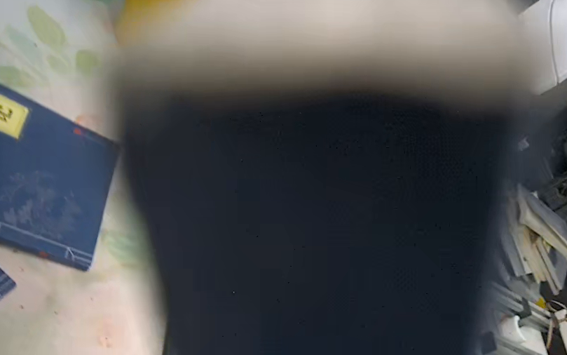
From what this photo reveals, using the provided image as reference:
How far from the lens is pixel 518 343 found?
74.7 cm

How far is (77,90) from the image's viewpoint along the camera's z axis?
510 millimetres

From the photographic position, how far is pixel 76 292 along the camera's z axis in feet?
1.300

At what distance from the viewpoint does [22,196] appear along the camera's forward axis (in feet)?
1.308

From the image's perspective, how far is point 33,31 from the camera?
20.37 inches

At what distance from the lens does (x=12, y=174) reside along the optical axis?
403mm

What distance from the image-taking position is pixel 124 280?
425 mm

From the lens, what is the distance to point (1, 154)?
16.00 inches

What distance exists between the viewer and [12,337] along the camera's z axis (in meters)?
0.353
